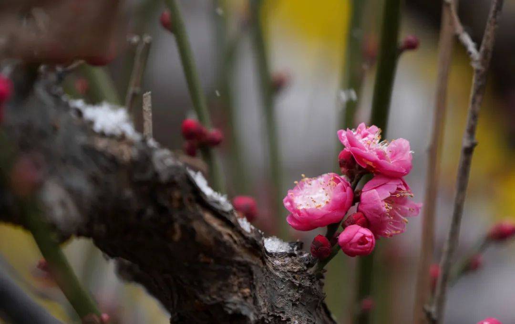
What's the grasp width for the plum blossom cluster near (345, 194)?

4.1 centimeters

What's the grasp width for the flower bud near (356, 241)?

1.1 centimeters

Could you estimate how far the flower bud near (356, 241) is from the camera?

24.9 centimeters

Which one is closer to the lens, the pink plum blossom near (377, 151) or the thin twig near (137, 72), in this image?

the pink plum blossom

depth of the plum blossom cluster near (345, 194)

25.5 centimeters

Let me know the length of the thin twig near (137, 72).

2.7 centimeters

